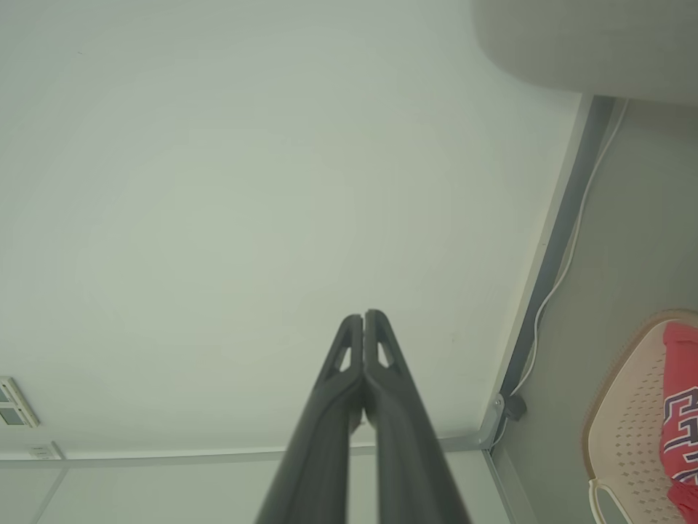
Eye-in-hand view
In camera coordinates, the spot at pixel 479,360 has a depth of 94.0 cm.
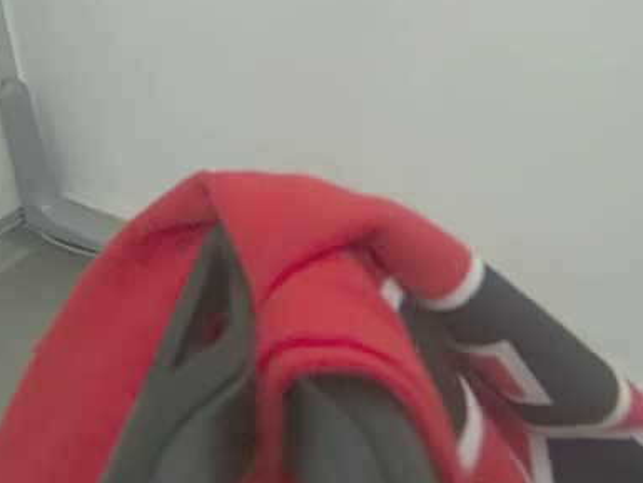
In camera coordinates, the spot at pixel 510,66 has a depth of 67.9 cm.
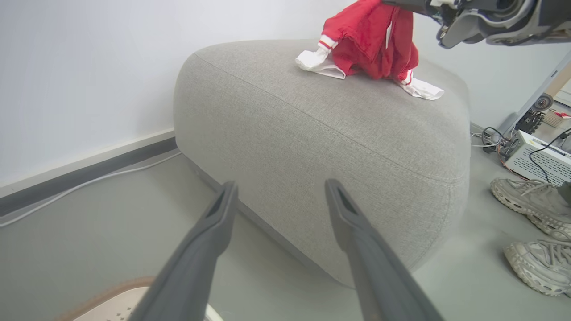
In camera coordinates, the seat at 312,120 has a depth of 31.3 cm.
